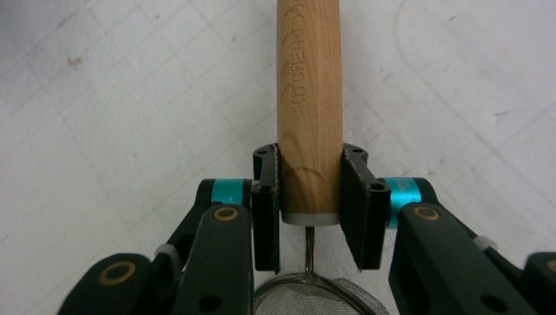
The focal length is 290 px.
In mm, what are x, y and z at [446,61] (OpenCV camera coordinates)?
(74, -42, 125)

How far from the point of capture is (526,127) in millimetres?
116

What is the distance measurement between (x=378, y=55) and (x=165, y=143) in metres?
0.111

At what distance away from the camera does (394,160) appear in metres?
0.123

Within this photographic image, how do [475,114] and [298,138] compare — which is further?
[475,114]

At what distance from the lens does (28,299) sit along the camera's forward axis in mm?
145

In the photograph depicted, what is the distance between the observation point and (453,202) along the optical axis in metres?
0.117

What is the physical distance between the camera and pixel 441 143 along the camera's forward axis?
0.121 metres

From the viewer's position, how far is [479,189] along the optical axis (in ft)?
0.379

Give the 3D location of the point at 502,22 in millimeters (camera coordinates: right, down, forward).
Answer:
(98, -58, 123)

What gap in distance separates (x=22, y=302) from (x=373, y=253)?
17.7 cm

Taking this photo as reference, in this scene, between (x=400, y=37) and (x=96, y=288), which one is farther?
(x=400, y=37)

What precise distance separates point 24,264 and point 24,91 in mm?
96

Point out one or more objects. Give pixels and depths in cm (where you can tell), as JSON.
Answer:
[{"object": "handle", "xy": [308, 105], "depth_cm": 8.2}, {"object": "mesh", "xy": [308, 298]}]

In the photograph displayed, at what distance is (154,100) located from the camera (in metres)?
0.148

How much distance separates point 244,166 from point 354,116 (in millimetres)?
55

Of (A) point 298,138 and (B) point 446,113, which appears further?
(B) point 446,113

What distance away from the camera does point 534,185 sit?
11.2 cm
